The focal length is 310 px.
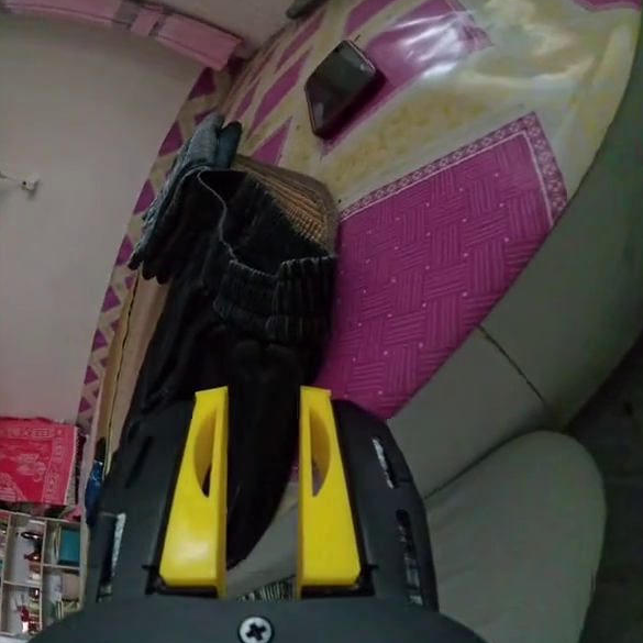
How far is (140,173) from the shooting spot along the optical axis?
2.32m

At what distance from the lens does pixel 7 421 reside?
2.51 m

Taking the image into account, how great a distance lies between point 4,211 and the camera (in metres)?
1.81

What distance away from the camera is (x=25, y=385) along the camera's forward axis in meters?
2.56

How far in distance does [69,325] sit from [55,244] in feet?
2.98

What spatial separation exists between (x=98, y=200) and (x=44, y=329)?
5.013 ft

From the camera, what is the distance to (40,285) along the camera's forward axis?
226.0cm

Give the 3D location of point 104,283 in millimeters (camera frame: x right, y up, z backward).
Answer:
(-2087, 481, -2587)

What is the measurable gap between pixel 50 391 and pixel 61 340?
0.84 m

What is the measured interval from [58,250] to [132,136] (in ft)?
4.13

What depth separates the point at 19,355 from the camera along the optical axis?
2.39 meters

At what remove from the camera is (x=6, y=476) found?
2.02 m

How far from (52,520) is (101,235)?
342.6cm

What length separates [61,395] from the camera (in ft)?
9.37

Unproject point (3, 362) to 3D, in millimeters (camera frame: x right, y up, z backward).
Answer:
(-3608, -245, -2307)

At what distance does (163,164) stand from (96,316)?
167.9cm

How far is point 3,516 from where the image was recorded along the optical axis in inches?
71.46

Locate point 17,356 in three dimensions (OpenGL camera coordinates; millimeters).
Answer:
(-3407, -197, -2383)
